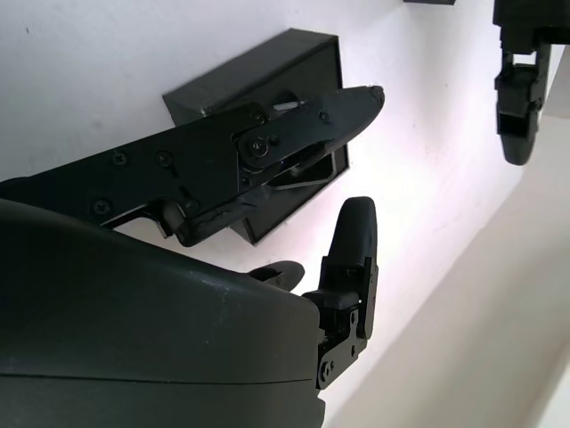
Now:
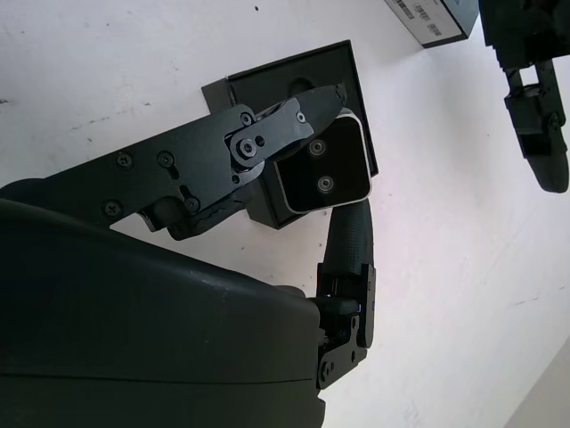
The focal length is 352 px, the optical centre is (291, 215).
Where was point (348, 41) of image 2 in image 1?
[336, 38]
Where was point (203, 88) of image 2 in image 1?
[164, 97]
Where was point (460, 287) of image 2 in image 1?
[400, 225]
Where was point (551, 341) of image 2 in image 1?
[459, 245]
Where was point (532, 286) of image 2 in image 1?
[455, 209]
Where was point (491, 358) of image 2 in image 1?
[414, 270]
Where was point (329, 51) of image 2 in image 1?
[316, 53]
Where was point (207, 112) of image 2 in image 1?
[172, 123]
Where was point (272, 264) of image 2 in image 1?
[242, 251]
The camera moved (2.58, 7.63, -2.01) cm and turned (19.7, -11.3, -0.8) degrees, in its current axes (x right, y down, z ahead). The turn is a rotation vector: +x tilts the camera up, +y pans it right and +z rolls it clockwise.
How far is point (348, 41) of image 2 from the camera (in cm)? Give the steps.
Match in image 1: (336, 38)
Lens distortion: small
Corrected for the turn = (336, 38) rotated by (-19.7, 11.3, 0.8) degrees = (403, 169)
Parallax in y = 169 − 41 = 128 px
Pixels from centre = 169 − 215 = -46 px
Depth = (focal length × move down − pixels from centre × move ahead) / parallax = (352 × 7.63 − (-46) × (-2.01)) / 128 = (2685.76 − 92.46) / 128 = 2593.3 / 128 = 20.3 cm
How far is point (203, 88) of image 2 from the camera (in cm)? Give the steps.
Match in image 1: (164, 97)
Lens distortion: small
Corrected for the turn = (164, 97) rotated by (-19.7, 11.3, 0.8) degrees = (244, 224)
Parallax in y = 224 − 88 = 136 px
Pixels from centre = 224 − 215 = 9 px
Depth = (focal length × move down − pixels from centre × move ahead) / parallax = (352 × 7.63 − 9 × (-2.01)) / 136 = (2685.76 − (-18.09)) / 136 = 2703.85 / 136 = 19.9 cm
